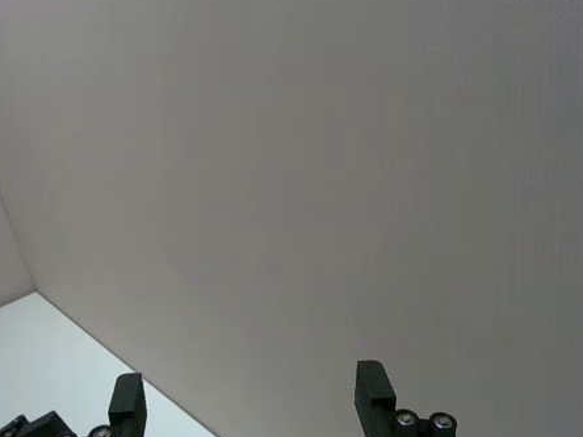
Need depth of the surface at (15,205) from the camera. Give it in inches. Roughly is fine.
28 in
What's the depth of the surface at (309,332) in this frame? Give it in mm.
309 mm
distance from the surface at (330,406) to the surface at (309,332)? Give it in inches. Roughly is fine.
2 in
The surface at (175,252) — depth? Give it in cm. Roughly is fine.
40 cm
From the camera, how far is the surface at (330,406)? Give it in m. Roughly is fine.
0.32 m
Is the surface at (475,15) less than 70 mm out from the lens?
No
